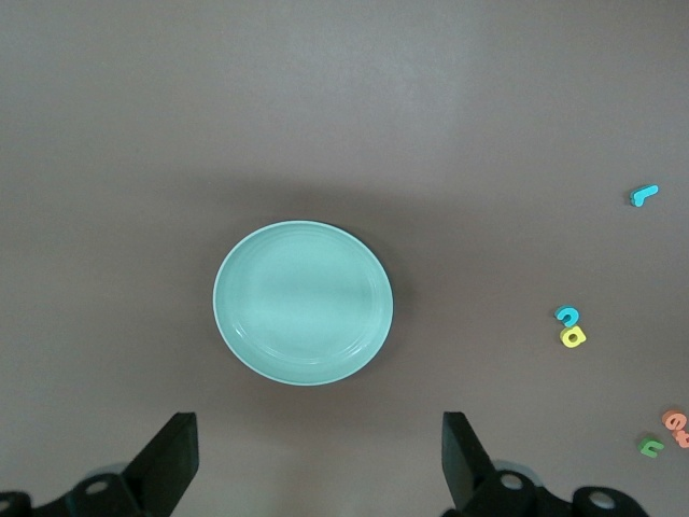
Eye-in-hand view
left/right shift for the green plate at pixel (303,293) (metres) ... 0.041 left
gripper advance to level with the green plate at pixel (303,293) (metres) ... 0.312
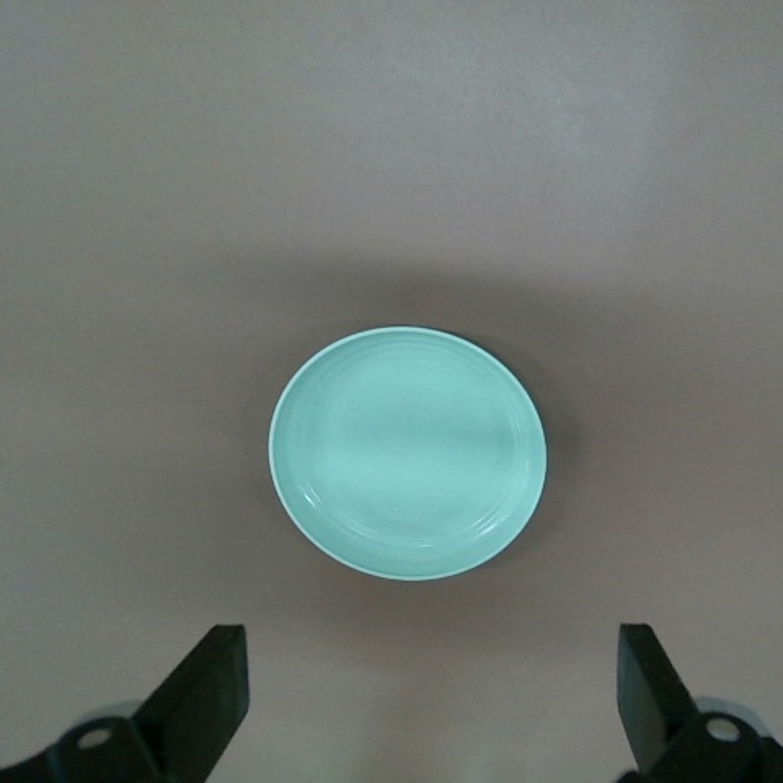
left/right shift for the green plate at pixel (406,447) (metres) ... 0.040 left
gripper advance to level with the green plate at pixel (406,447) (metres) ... 0.306
